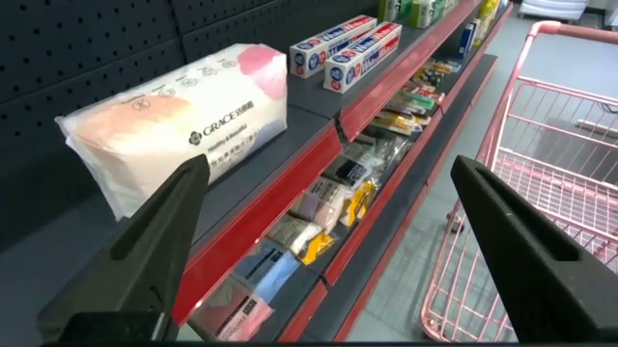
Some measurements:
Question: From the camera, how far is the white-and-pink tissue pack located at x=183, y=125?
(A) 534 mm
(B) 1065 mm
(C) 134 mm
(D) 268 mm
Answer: (D)

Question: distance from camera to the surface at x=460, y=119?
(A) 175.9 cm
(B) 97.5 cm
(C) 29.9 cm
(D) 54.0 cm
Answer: (A)

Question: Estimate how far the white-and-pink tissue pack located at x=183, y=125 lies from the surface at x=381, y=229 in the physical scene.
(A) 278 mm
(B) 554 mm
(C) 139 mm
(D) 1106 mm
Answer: (D)

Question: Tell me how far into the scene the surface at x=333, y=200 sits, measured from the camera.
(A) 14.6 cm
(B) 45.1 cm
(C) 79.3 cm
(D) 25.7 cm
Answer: (C)

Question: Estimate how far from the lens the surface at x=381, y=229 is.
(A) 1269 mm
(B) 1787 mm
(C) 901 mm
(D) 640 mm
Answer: (A)

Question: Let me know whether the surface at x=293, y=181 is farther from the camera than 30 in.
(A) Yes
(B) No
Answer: (B)

